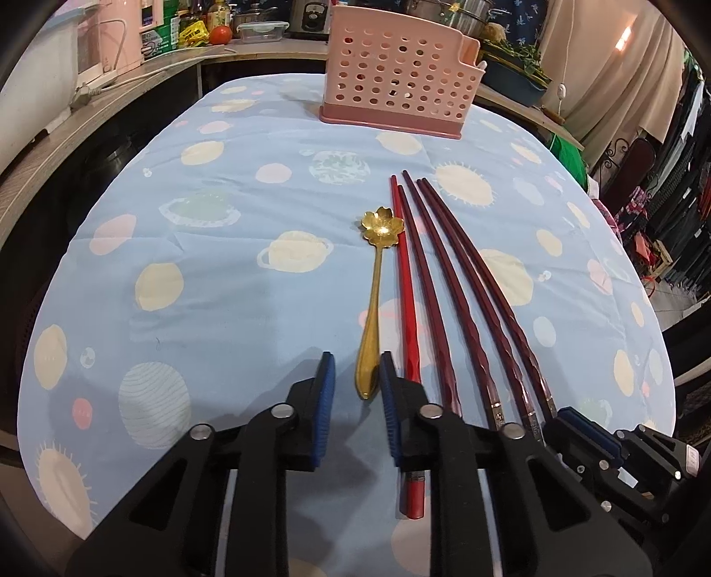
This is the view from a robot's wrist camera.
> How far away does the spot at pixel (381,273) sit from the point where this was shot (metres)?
about 0.163 m
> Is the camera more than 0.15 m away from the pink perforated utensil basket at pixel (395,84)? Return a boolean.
true
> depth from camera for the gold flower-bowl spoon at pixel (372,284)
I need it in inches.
about 6.2 in
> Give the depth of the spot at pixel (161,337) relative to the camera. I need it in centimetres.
about 11.7 cm
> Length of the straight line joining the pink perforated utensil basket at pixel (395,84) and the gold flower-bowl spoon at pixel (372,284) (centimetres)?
about 23.9 cm
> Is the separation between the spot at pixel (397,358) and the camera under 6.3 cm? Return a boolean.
false
